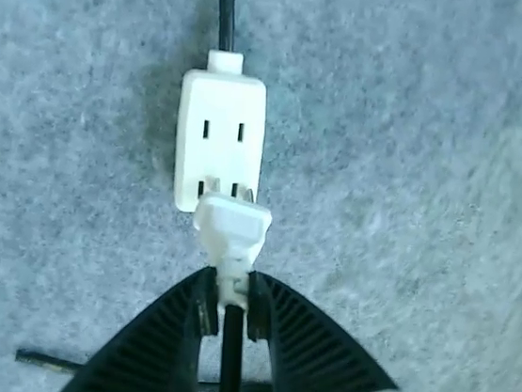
lens-to-white two-prong plug @ x=231, y=232 distance:
0.129 m.
lens-to-white outlet block @ x=220, y=151 distance:
0.174 m.
lens-to-surface at x=228, y=153 distance:
0.175 m.
lens-to-surface at x=215, y=356 distance:
0.220 m.
lens-to-surface at x=436, y=360 distance:
0.251 m.
